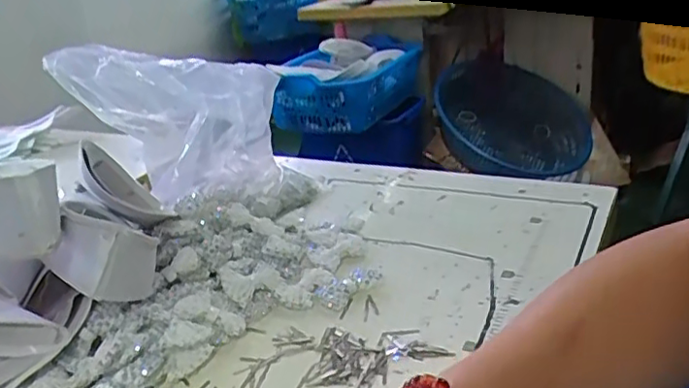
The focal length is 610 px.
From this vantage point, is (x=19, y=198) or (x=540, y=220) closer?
(x=19, y=198)

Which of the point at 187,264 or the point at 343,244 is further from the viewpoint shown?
the point at 343,244

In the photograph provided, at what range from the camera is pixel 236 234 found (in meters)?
0.59

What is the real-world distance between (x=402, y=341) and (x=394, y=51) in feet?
4.06

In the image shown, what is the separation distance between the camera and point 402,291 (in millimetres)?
515

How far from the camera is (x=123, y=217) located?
527 millimetres

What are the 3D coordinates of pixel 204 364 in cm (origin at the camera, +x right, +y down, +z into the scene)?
(-10.5, 12.8, 46.0)

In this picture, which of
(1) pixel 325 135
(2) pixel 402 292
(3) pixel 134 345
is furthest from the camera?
(1) pixel 325 135

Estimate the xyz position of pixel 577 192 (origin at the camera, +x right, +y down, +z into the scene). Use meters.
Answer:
(0.244, -0.002, 0.639)

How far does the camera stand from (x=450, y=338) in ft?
1.51

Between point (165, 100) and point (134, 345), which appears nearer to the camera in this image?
point (134, 345)

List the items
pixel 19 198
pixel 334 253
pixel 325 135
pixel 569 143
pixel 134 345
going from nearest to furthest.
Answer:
pixel 19 198
pixel 134 345
pixel 334 253
pixel 325 135
pixel 569 143

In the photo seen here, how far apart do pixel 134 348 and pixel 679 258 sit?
35.8cm

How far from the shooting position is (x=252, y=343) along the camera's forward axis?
479 millimetres

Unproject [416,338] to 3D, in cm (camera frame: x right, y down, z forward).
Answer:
(5.4, 10.9, 46.2)

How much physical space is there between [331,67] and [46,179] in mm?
1380

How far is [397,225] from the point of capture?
62.5 cm

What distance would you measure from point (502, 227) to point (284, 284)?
215 mm

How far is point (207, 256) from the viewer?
0.54 meters

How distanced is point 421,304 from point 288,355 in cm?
11.5

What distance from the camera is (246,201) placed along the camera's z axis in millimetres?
632

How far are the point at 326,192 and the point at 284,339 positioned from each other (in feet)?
0.86

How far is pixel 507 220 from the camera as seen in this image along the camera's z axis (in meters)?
0.60
